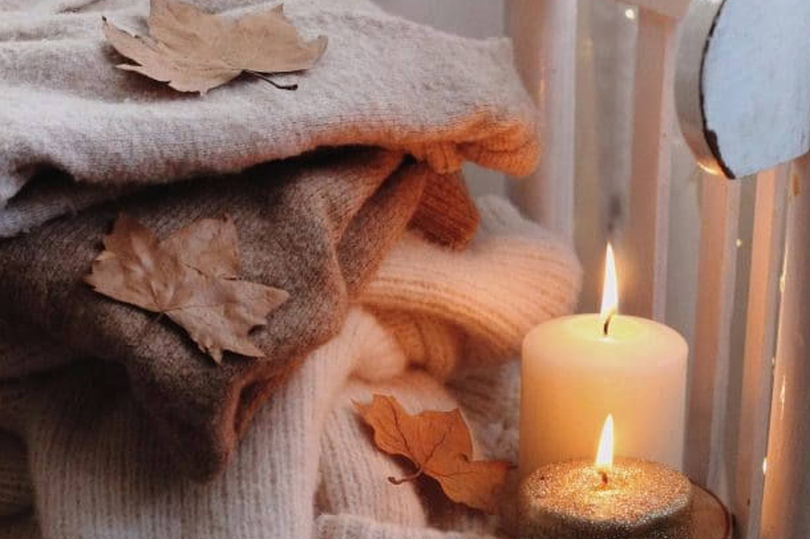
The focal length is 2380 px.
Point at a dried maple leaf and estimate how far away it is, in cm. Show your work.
Location: (211, 47)
Endpoints: (105, 39), (323, 49)
Size in the image = sqrt((323 - 105)^2 + (49 - 39)^2) = 218 px
Physical size: about 9.1 cm
Depth = focal length * physical size / size in the image = 2380 * 9.1 / 218 = 99.3 cm
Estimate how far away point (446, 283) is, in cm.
104.6
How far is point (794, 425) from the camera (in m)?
0.920
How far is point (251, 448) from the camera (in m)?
0.953
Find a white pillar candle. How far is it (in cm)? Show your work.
Location: (600, 388)
Endpoints: (522, 404), (685, 372)
Size in the image = sqrt((685 - 522)^2 + (404 - 372)^2) = 166 px
Physical size: about 7.0 cm
Depth = focal length * physical size / size in the image = 2380 * 7.0 / 166 = 100.4 cm
